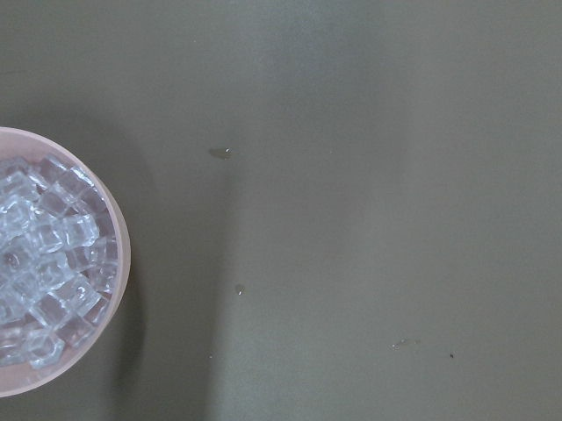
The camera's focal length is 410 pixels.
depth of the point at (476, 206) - 39.6 centimeters
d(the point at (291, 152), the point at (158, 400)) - 26.9 centimeters
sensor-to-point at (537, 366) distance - 38.6 centimeters
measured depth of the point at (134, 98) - 40.1 centimeters
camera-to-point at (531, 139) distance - 40.0 centimeters
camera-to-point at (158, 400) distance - 38.3 centimeters
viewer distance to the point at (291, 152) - 39.9 centimeters
